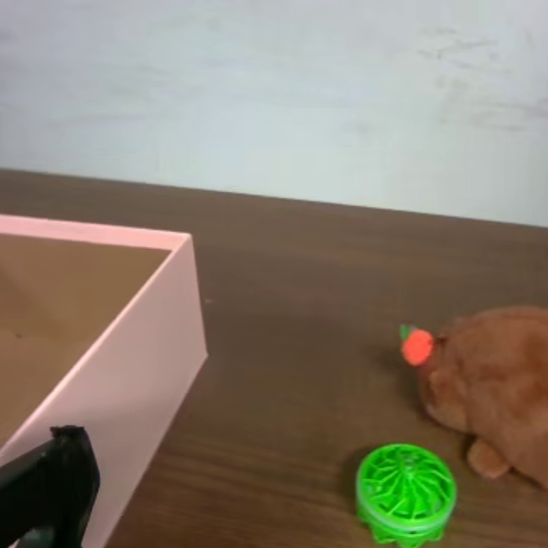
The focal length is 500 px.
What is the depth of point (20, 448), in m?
0.18
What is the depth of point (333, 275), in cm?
48.9
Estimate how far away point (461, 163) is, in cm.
59.9
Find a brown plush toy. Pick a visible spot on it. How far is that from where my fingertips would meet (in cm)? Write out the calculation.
Where the fingertips would meet: at (336, 457), depth ≈ 9.5 cm
Brown plush toy: at (518, 370), depth ≈ 27.2 cm
Ahead = object depth - fingertip depth = 27.2 - 9.5 = 17.7 cm
Right of the fingertips ≈ 9.9 cm
Down from the fingertips ≈ 1.8 cm
Total distance = sqrt(ahead^2 + right^2 + down^2) = sqrt(17.7^2 + 9.9^2 + 1.8^2) = 20.4 cm
